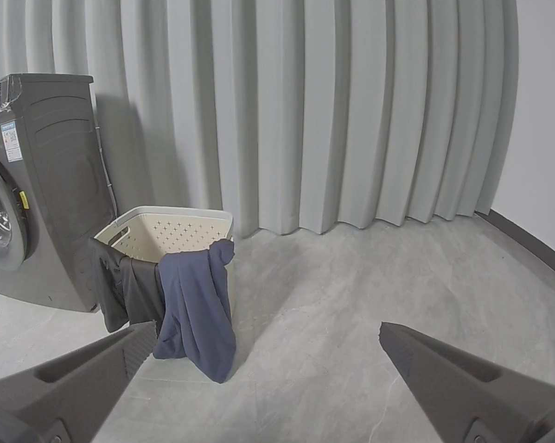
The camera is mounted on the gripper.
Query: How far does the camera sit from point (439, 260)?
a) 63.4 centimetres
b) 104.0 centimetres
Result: b
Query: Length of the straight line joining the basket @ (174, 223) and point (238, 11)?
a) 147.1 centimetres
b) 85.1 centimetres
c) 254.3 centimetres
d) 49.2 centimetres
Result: b
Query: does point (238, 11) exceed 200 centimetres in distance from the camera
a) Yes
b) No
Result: b
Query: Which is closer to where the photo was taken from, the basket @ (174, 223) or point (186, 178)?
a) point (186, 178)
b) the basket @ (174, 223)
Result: b
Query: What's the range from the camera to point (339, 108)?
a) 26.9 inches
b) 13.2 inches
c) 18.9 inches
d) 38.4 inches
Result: d
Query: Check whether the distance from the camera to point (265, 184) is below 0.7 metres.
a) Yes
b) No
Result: b
